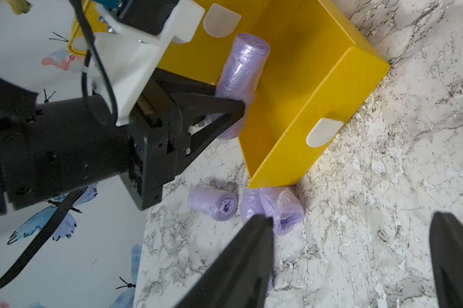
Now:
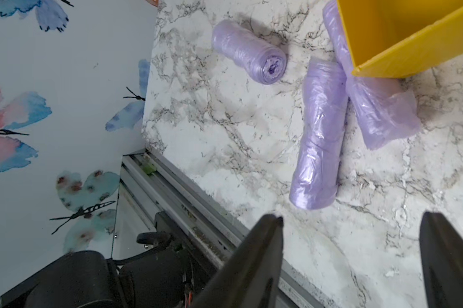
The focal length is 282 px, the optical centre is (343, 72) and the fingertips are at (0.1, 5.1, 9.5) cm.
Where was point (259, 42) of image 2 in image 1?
[218, 191]
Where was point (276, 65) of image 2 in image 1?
[229, 204]
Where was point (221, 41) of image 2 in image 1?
[194, 200]
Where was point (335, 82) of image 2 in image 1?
[257, 200]
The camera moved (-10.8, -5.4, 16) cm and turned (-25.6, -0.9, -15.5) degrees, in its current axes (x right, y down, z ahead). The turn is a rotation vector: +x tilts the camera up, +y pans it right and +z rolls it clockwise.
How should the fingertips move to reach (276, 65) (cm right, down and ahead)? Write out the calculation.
Same point in image 1: (229, 204)
Lens distortion: small
Corrected for the turn = (229, 204) rotated by (25.6, 0.9, 15.5) degrees = (230, 40)
Shift in x = 230 - 276 = -46 px
Pixels from centre = 230 - 343 = -113 px
Depth = (focal length × move right - pixels from centre × move ahead) / shift = (282 × (-10.8) - (-113) × 16) / (-46) = (-3045.6 - (-1808)) / (-46) = -1237.6 / (-46) = 26.9 cm
Right of the camera = (x - centre x) × depth / focal length = (276 - 343) × 26.9 / 282 = -6.4 cm
Down from the camera = (y - centre y) × depth / focal length = (65 - 72) × 26.9 / 282 = -0.7 cm
Offset = (right, down, depth) - fingertips = (-6.4, -0.7, 26.9) - (0.1, 5.1, 9.5) = (-6.5, -5.8, 17.4) cm
Between the fingers? no
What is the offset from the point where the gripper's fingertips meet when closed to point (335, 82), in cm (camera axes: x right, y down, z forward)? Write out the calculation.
Same point in image 1: (257, 200)
Lens distortion: small
Corrected for the turn = (257, 200) rotated by (25.6, 0.9, 15.5) degrees = (256, 43)
Shift in x = 256 - 335 = -79 px
Pixels from centre = 256 - 343 = -87 px
Depth = (focal length × move right - pixels from centre × move ahead) / shift = (282 × (-10.8) - (-87) × 16) / (-79) = (-3045.6 - (-1392)) / (-79) = -1653.6 / (-79) = 20.9 cm
Right of the camera = (x - centre x) × depth / focal length = (335 - 343) × 20.9 / 282 = -0.6 cm
Down from the camera = (y - centre y) × depth / focal length = (82 - 72) × 20.9 / 282 = 0.7 cm
Offset = (right, down, depth) - fingertips = (-0.6, 0.7, 20.9) - (0.1, 5.1, 9.5) = (-0.7, -4.4, 11.4) cm
Between the fingers? no
